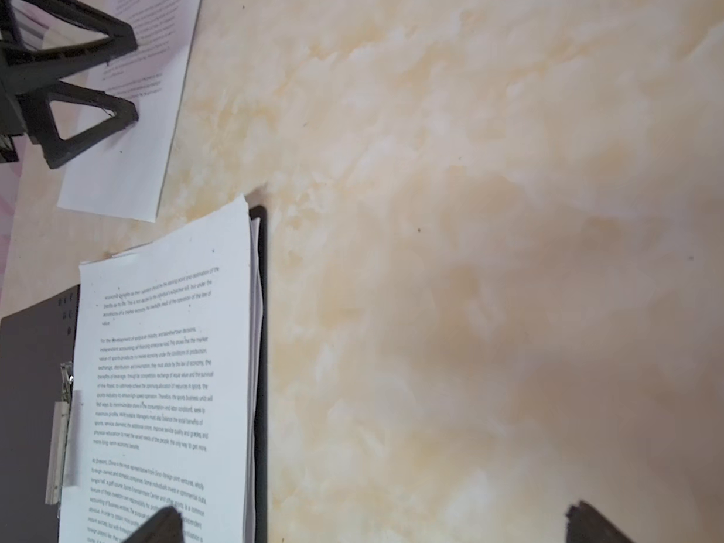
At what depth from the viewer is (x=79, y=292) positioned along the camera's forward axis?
1.218 ft

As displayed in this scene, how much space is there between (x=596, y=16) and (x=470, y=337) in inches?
4.44

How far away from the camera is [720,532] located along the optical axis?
9.6 cm

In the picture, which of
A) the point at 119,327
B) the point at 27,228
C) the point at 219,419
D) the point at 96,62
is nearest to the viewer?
the point at 219,419

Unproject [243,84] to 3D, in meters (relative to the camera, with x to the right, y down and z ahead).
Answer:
(-0.076, -0.111, 0.266)

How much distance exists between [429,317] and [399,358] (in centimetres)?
2.1

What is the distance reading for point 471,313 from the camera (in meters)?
0.147

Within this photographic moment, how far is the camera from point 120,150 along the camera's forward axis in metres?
0.368

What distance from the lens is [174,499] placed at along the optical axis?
0.229 m

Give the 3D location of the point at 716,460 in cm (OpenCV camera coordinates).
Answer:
(9.5, 4.7, 9.9)

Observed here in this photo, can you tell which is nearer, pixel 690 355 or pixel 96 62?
pixel 690 355

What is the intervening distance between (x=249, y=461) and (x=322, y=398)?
0.055 metres

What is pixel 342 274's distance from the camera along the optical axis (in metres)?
0.188

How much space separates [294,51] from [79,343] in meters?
0.280

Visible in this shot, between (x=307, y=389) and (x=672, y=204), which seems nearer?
(x=672, y=204)

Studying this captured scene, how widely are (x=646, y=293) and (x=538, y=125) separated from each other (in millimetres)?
66

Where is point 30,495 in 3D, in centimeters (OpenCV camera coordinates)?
(-31.2, 19.9, 36.3)

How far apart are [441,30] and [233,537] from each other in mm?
248

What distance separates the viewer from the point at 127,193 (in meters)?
0.344

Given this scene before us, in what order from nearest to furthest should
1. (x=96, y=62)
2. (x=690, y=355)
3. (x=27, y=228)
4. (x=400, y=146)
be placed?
(x=690, y=355), (x=400, y=146), (x=96, y=62), (x=27, y=228)

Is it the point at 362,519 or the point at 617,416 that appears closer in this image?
the point at 617,416

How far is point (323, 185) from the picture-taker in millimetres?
206

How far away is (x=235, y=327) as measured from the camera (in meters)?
0.218
